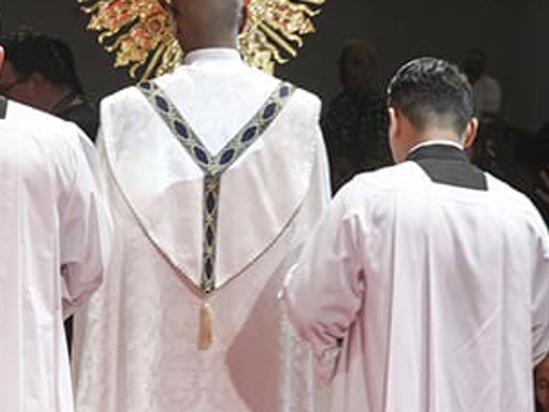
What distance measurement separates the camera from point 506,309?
400 inches

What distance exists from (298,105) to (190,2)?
399mm

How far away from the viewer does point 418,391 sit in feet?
33.0

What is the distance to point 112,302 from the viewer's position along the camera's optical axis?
10866 millimetres

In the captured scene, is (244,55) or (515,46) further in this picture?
(515,46)

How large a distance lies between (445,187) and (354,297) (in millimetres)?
353

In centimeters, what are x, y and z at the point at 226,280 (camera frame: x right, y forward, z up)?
(-12, 1078, -20)

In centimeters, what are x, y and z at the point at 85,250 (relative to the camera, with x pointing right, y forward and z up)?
(-46, 1008, -11)

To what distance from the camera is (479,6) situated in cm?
2913

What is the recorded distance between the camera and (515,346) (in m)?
10.2

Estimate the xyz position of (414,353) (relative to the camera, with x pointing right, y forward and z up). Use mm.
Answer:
(340, 10047, -357)

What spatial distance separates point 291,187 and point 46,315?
1.17 m

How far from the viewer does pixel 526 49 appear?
2879cm

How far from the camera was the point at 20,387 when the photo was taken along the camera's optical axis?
9843mm

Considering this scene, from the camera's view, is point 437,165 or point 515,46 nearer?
point 437,165

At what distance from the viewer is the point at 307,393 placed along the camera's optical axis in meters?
10.9

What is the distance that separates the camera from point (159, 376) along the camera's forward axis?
10.8 meters

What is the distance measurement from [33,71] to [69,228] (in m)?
4.50

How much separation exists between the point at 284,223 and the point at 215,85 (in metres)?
0.40

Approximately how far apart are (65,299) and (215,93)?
92 centimetres
